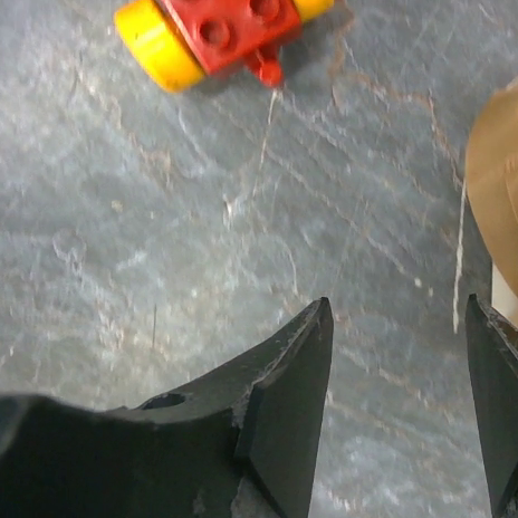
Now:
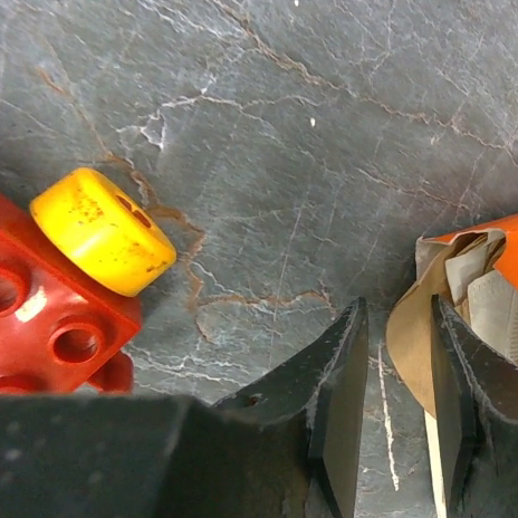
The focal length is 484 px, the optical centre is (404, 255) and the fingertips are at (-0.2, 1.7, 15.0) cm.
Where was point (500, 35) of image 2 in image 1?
out of view
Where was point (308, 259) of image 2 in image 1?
[424, 67]
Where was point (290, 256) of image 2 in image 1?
[411, 58]
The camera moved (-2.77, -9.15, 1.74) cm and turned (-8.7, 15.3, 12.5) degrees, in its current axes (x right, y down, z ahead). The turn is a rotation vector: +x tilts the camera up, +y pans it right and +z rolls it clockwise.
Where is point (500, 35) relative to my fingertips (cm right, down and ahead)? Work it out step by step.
Match in image 1: out of view, so can't triangulate
Depth ≈ 15.2 cm
Right of the camera = (x − centre x) × depth / focal length = (500 − 404) × 15.2 / 484 = 3.0 cm
Down from the camera = (y − centre y) × depth / focal length = (35 − 255) × 15.2 / 484 = -6.9 cm
Offset = (right, down, depth) − fingertips = (3.0, -6.9, 15.2) − (-0.2, 1.7, 15.0) = (3.2, -8.6, 0.2) cm
Is that point where the fingertips would close? no
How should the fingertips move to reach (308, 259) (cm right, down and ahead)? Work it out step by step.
Match in image 1: (424, 67)
Lens distortion: small
Corrected for the turn = (424, 67) rotated by (8.7, -15.3, -12.5) degrees = (235, -18)
Disparity in y = -18 − 259 = -277 px
Pixels from centre = -18 − 255 = -273 px
Depth = (focal length × move down − pixels from centre × move ahead) / disparity = (484 × (-9.15) − (-273) × 1.74) / (-277) = (-4428.6 − (-475.02)) / (-277) = -3953.58 / (-277) = 14.3 cm
Right of the camera = (x − centre x) × depth / focal length = (308 − 404) × 14.3 / 484 = -2.8 cm
Down from the camera = (y − centre y) × depth / focal length = (259 − 255) × 14.3 / 484 = 0.1 cm
Offset = (right, down, depth) − fingertips = (-2.8, 0.1, 14.3) − (-0.2, 1.7, 15.0) = (-2.6, -1.6, -0.7) cm
Is that point where the fingertips would close? maybe
